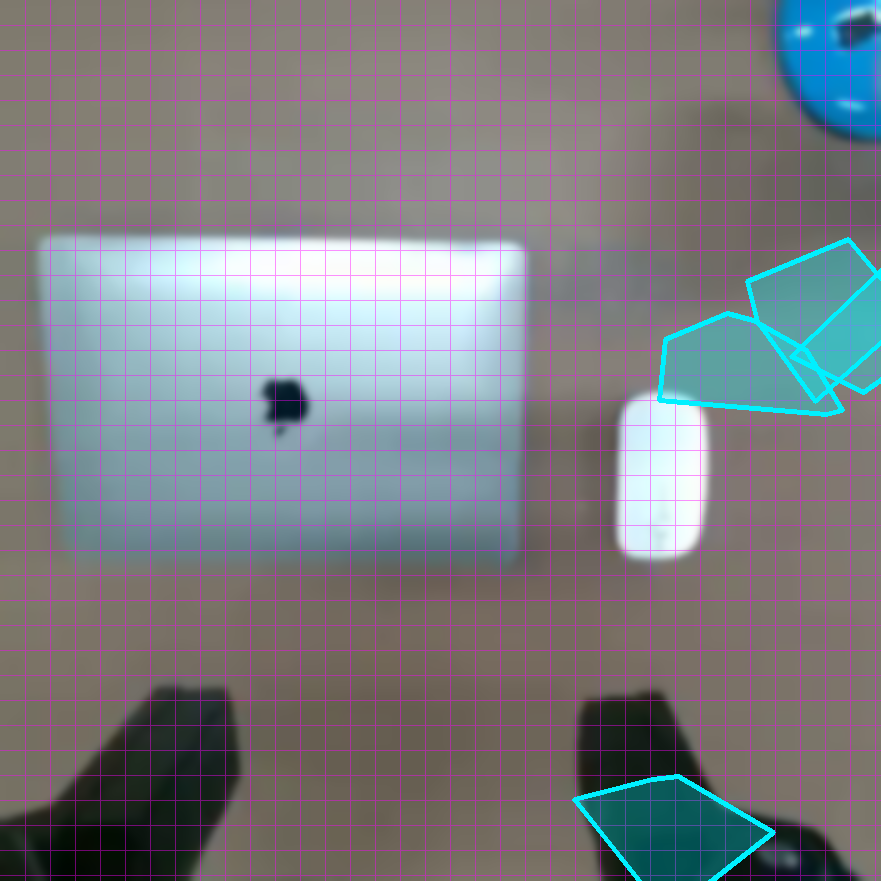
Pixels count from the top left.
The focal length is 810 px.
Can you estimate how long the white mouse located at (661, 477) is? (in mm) 111 mm
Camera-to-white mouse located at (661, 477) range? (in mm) 533 mm
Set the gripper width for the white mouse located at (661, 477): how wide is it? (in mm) 62 mm
